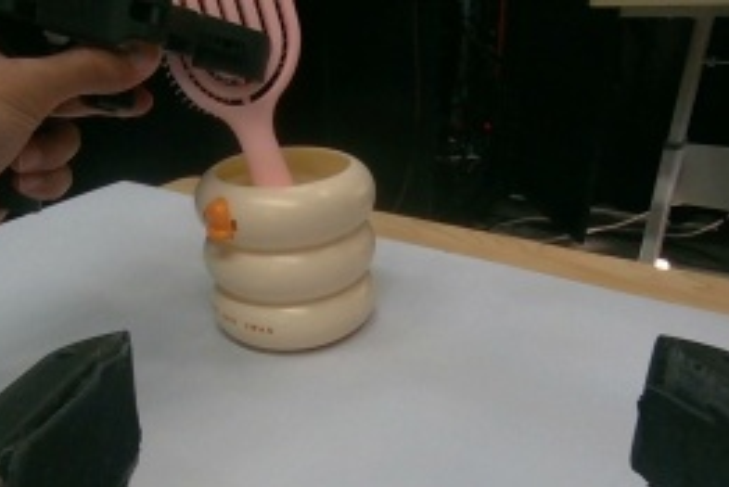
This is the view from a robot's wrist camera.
The width across the cream holder works out to 97 millimetres.
Looking through the camera, the small orange knob is about 316 millimetres away.
The camera is separated from the pink brush by 327 millimetres.
